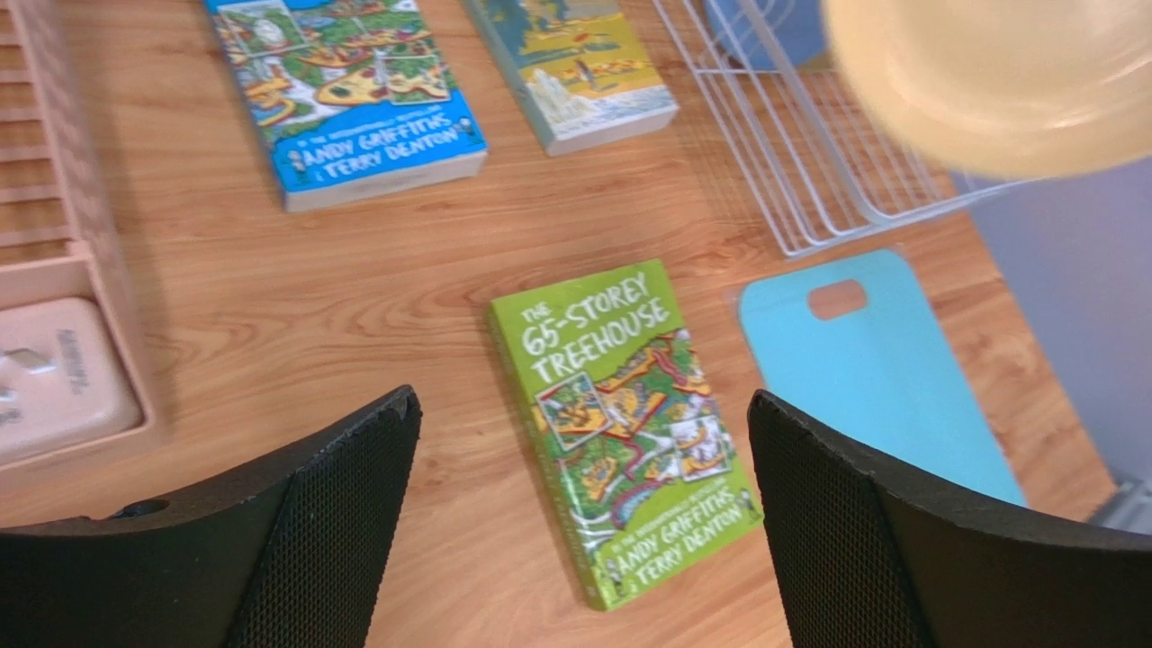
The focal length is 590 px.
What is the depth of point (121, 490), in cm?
27.6
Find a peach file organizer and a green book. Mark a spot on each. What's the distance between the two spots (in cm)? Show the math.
Peach file organizer: at (77, 385), depth ≈ 23.1 cm
Green book: at (650, 489), depth ≈ 36.7 cm
Offset across the image ≈ 25.6 cm
Depth offset = 36.7 - 23.1 = 13.6 cm
Straight-line distance = √(offset across the image² + depth offset²) = √(25.6² + 13.6²) = 29.0 cm
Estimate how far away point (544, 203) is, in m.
0.435
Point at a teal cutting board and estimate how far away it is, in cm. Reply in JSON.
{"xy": [861, 365], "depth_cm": 52.3}
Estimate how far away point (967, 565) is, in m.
0.063
